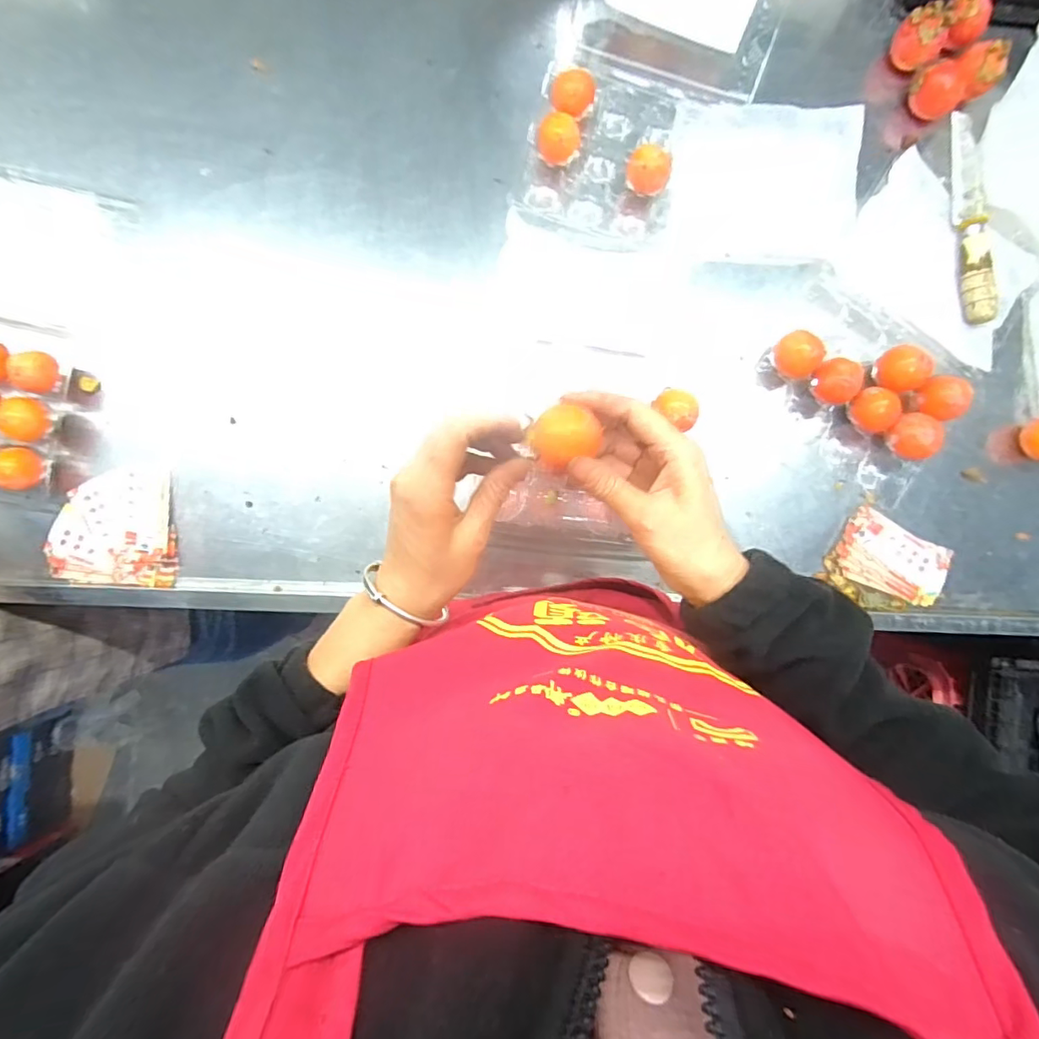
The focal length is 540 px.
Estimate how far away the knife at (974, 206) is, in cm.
52.7
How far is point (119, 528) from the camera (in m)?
0.52
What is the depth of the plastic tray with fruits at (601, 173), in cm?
52.5
